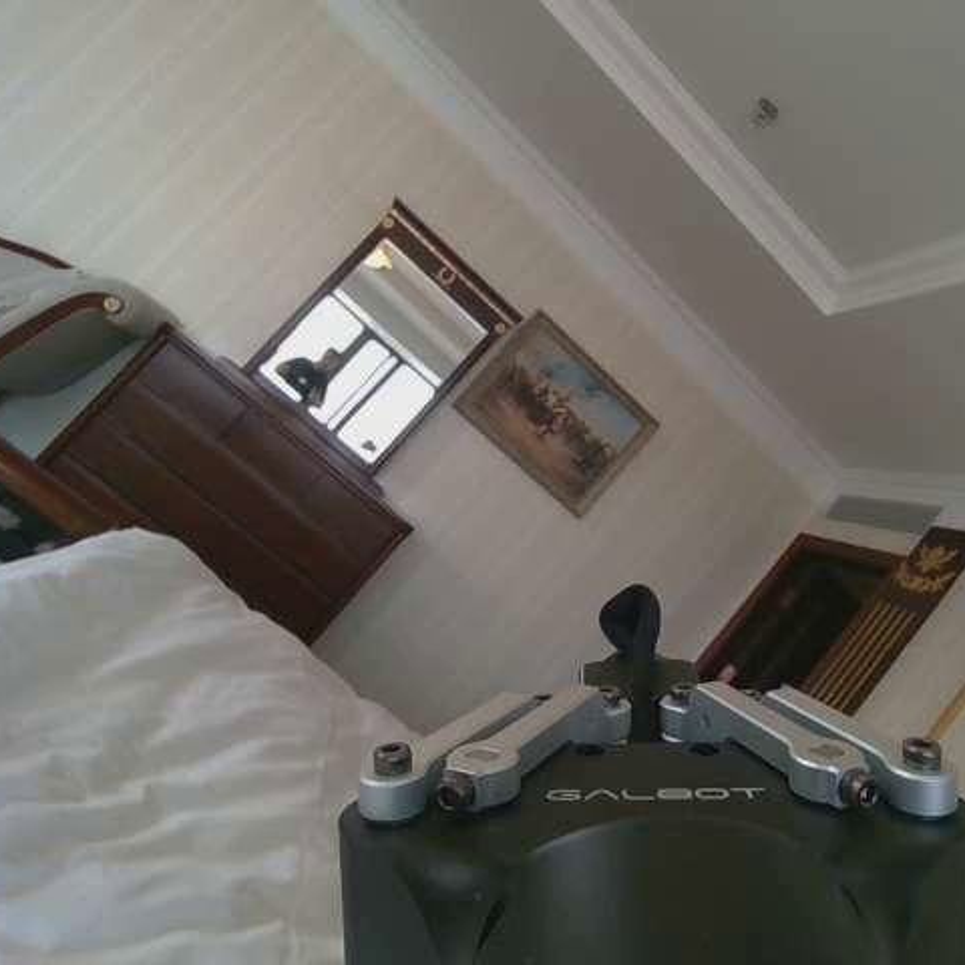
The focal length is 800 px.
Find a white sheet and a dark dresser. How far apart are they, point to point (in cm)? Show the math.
White sheet: pixel (153, 752), depth ≈ 86.1 cm
Dark dresser: pixel (185, 451), depth ≈ 285.2 cm
Difference in the image plane ≈ 107.5 cm
Depth difference = 285.2 - 86.1 = 199.1 cm
Straight-line distance = √(difference in the image plane² + depth difference²) = √(107.5² + 199.1²) = 226.3 cm
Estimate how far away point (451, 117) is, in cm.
350.1
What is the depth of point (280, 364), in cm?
334.5
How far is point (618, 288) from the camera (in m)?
3.78
